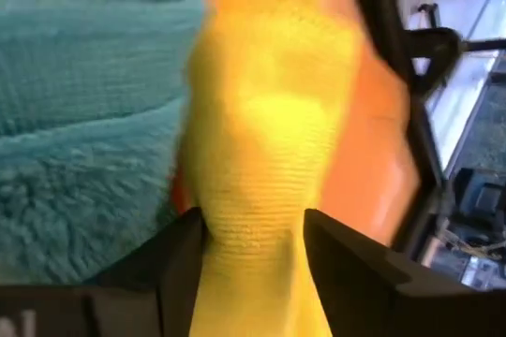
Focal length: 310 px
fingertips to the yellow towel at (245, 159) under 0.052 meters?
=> yes
